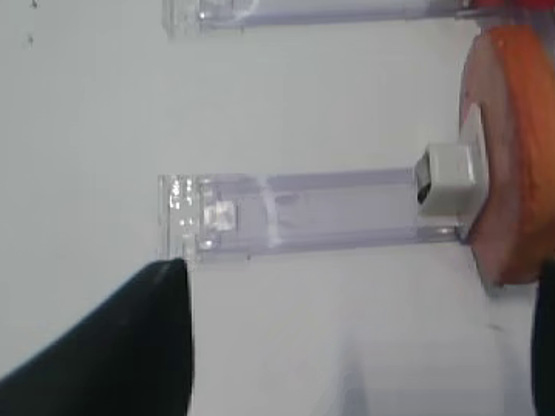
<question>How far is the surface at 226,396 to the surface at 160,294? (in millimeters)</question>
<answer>206 millimeters</answer>
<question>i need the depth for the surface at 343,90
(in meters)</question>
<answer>0.346 meters</answer>
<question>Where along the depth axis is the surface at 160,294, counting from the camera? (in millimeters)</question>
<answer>107 millimeters</answer>
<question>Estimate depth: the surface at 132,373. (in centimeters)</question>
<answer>9.8 centimeters</answer>
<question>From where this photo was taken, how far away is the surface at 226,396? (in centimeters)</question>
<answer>30.4 centimeters</answer>
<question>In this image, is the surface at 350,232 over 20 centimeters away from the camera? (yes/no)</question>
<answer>Yes</answer>
